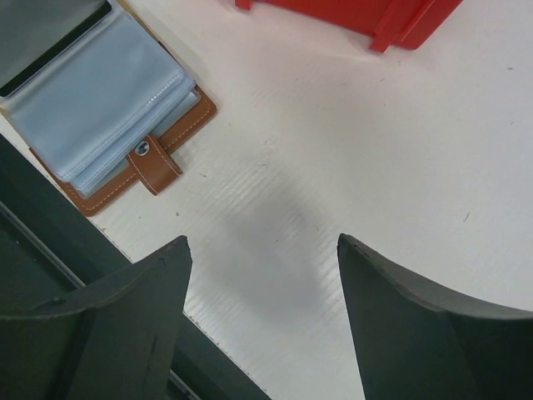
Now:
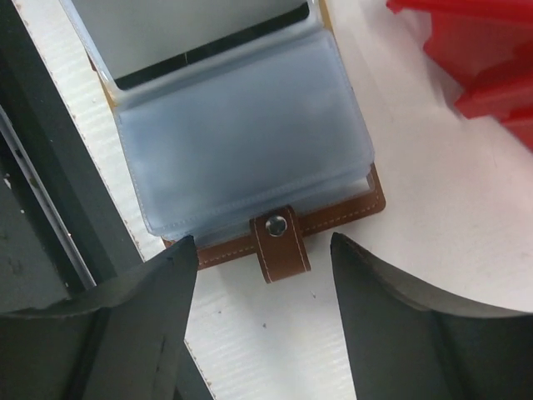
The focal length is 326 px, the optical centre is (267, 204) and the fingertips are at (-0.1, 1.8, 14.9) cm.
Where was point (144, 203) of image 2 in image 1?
[48, 164]
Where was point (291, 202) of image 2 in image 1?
[146, 128]
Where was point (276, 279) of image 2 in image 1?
[161, 190]
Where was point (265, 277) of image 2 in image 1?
[152, 192]
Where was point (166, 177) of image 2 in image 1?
[59, 141]
